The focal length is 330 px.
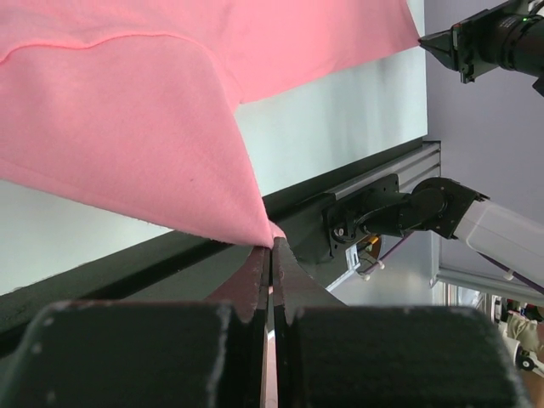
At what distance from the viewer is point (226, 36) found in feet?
0.991

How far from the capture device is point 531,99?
1.858 feet

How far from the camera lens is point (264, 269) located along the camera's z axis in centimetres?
10.7

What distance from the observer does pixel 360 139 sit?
1.582ft

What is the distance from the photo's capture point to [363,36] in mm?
458

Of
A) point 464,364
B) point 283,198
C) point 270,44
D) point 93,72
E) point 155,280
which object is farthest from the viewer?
point 283,198

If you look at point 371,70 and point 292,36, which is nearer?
point 292,36

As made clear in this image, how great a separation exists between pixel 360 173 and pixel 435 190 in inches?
5.57

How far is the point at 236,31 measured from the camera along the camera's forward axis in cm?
31.1

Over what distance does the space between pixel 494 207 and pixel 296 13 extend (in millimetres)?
308

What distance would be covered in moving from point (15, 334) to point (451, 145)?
738 millimetres

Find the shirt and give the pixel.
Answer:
(127, 127)

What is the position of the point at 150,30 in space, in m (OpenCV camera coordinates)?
(-0.092, -0.132, 0.245)

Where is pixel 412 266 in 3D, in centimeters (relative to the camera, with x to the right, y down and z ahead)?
(27.1, 11.8, 65.2)

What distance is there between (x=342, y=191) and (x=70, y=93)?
341 mm

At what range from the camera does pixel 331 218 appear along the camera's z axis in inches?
17.01

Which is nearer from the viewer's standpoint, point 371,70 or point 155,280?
point 155,280

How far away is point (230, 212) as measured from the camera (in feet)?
0.490
